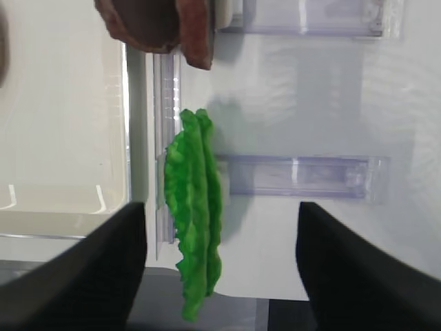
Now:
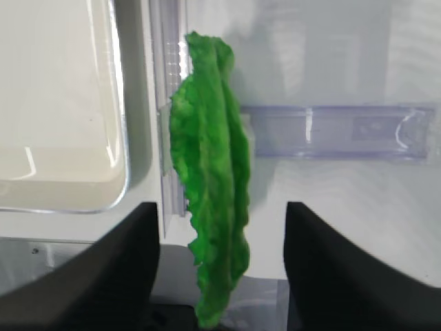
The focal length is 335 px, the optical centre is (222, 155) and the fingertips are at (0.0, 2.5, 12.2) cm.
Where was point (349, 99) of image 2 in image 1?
[303, 152]
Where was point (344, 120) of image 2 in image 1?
[300, 167]
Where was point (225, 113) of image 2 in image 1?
[205, 168]
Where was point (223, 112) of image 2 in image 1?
[203, 168]
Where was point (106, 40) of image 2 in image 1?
[118, 106]
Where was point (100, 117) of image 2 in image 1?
[108, 162]
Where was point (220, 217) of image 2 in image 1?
[199, 237]
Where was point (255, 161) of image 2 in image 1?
[230, 197]
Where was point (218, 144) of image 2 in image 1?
[199, 190]
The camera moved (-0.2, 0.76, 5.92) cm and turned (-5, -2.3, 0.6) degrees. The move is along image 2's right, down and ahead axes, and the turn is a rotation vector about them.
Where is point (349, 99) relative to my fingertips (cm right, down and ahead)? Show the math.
Match in image 1: (303, 152)
Lens distortion: small
Corrected for the turn = (303, 152) rotated by (5, 2.3, -0.6) degrees = (318, 122)
Shift in x = 318 - 349 = -31 px
Pixels from centre = 318 - 222 = 96 px
Depth = (focal length * move right - pixels from centre * move ahead) / shift = (335 * (-0.2) - 96 * 5.92) / (-31) = (-67 - 568.32) / (-31) = -635.32 / (-31) = 20.5 cm
Right of the camera = (x - centre x) * depth / focal length = (349 - 222) * 20.5 / 335 = 7.8 cm
Down from the camera = (y - centre y) * depth / focal length = (99 - 155) * 20.5 / 335 = -3.4 cm
From the fingertips = (right, down, depth) - fingertips = (7.8, -3.4, 20.5) - (0.0, 2.5, 12.2) = (7.8, -5.9, 8.3) cm
Between the fingers? no
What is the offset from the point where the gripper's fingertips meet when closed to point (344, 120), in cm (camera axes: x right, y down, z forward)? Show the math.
Match in image 1: (300, 167)
Lens distortion: small
Corrected for the turn = (300, 167) rotated by (5, 2.3, -0.6) degrees = (314, 137)
Shift in x = 314 - 344 = -30 px
Pixels from centre = 314 - 222 = 92 px
Depth = (focal length * move right - pixels from centre * move ahead) / shift = (335 * (-0.2) - 92 * 5.92) / (-30) = (-67 - 544.64) / (-30) = -611.64 / (-30) = 20.4 cm
Right of the camera = (x - centre x) * depth / focal length = (344 - 222) * 20.4 / 335 = 7.4 cm
Down from the camera = (y - centre y) * depth / focal length = (120 - 155) * 20.4 / 335 = -2.1 cm
From the fingertips = (right, down, depth) - fingertips = (7.4, -2.1, 20.4) - (0.0, 2.5, 12.2) = (7.4, -4.6, 8.2) cm
Between the fingers? no
